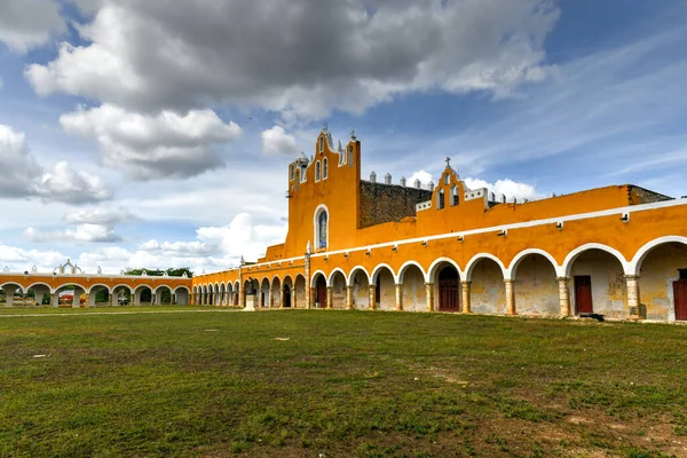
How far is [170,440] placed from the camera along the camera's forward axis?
3.55m

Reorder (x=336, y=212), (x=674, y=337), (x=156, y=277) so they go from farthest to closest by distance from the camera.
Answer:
(x=156, y=277)
(x=336, y=212)
(x=674, y=337)

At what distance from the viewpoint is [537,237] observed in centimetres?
1620

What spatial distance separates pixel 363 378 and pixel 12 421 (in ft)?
11.5

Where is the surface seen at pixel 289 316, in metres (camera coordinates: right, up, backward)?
(-2.22, -3.58, -19.31)

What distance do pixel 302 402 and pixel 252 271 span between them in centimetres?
3762

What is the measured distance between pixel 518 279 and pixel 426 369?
1362cm

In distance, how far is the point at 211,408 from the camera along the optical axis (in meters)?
4.39

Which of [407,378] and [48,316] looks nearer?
[407,378]

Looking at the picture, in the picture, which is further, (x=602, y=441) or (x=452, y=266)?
(x=452, y=266)

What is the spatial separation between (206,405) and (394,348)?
4.53 metres

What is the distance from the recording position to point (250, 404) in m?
4.52

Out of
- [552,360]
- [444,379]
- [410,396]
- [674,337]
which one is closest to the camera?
[410,396]

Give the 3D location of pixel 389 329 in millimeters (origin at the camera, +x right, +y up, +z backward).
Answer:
(1207, -2609, -12305)

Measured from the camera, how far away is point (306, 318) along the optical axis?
1738cm

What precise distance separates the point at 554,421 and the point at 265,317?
1541cm

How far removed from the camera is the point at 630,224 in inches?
537

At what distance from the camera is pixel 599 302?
16.2 metres

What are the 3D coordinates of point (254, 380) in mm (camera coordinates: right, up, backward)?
(-1052, -1798, -5602)

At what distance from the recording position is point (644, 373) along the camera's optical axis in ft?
19.5

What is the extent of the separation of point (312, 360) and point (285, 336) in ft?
12.3

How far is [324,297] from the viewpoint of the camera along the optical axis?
3156cm

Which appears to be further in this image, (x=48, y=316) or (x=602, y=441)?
(x=48, y=316)
